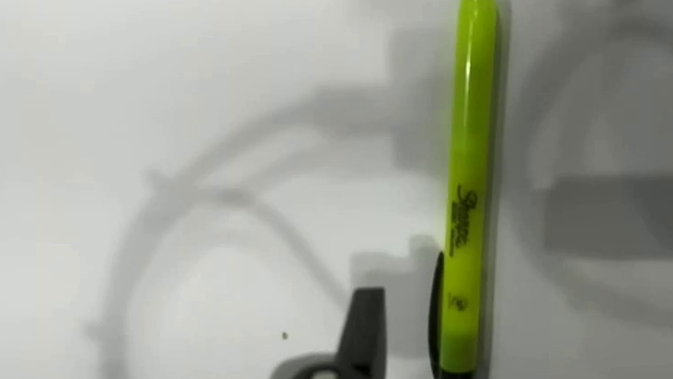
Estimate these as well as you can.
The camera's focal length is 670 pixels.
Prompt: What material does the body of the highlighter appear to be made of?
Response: Plastic, by its appearance

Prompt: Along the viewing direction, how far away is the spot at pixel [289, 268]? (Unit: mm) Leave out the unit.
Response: 227

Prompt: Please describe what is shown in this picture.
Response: A bright yellow-green Sharpie highlighter with a black clip lies on a pale surface crossed by soft grey shadows, with part of a dark object visible at the bottom edge.

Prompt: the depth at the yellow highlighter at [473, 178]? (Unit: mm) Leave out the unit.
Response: 201

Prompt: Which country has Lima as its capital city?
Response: Lima is the capital city of Peru.

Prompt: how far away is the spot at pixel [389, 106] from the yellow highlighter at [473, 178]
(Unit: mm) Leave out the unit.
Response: 34

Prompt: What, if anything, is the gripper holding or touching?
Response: Nothing, as far as can be seen

